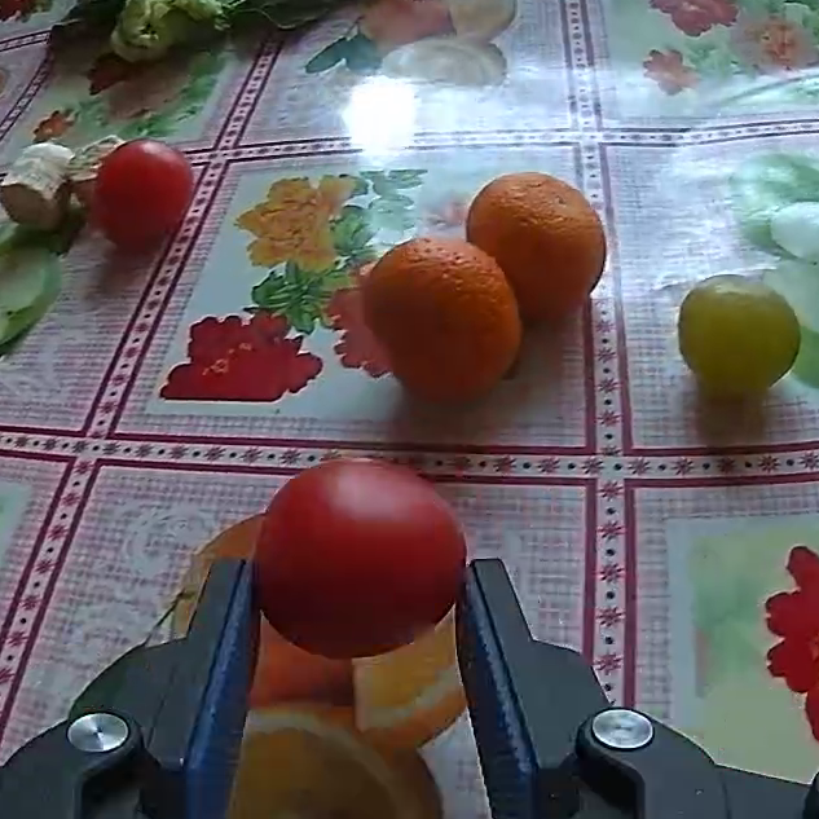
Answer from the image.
I need the width of the red fruit at (356,562). [centimetres] Answer in JSON.
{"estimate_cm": 3.1}
Now determine: the red fruit at (356,562) or the green tomato at (736,334), which is farther from the camera? Answer in JSON.
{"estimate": "green tomato"}
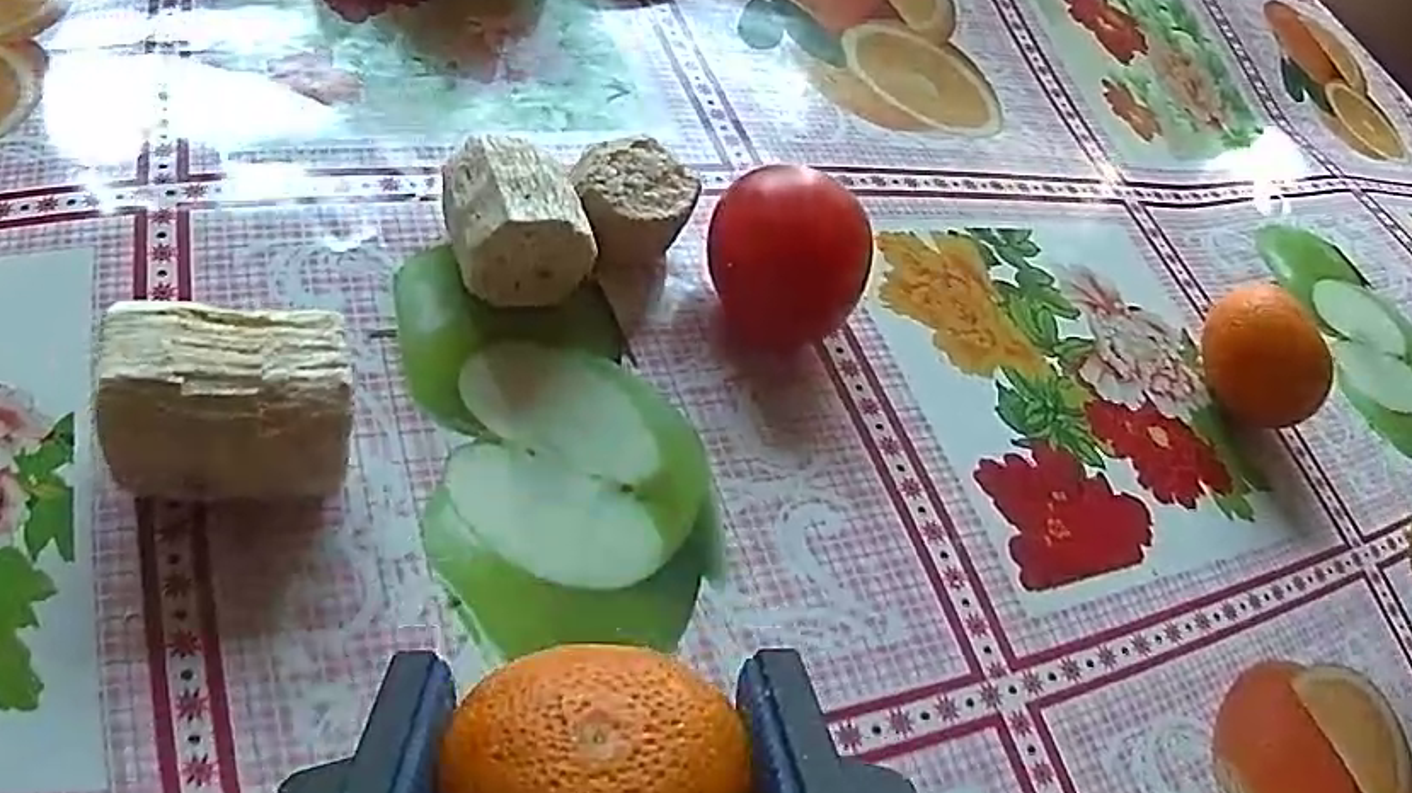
I need the width of the tomato. [centimetres] Answer in JSON.
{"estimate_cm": 2.9}
Now determine: the small orange at (591,771) or the tomato, which is farther from the camera? Answer in JSON.
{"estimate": "tomato"}
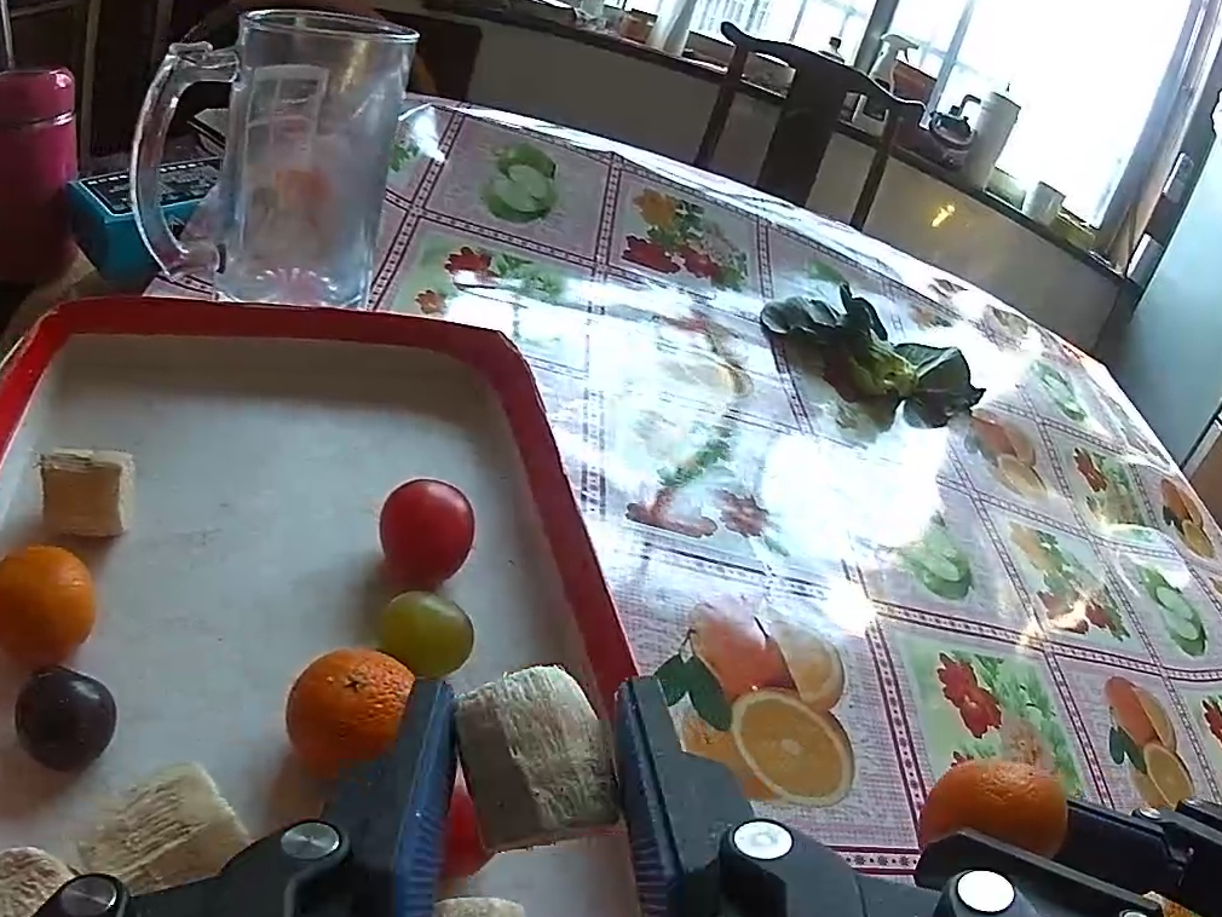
I need the width of the pale cut chunk at (532,748). [centimetres] Answer in JSON.
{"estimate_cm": 2.3}
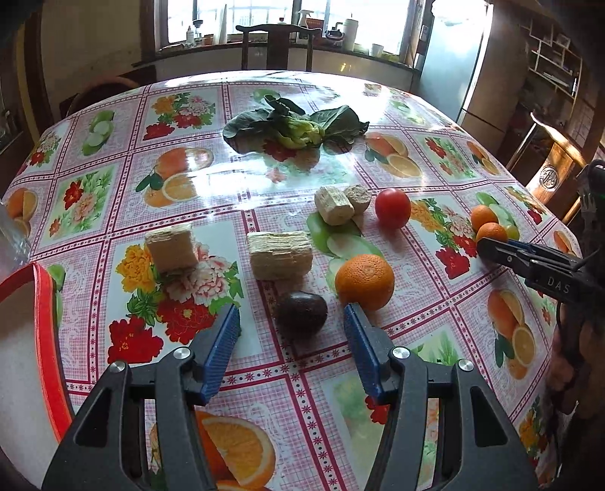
I need the width of the dark purple round fruit at (301,312). [centimetres] Answer in JSON.
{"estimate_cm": 2.7}
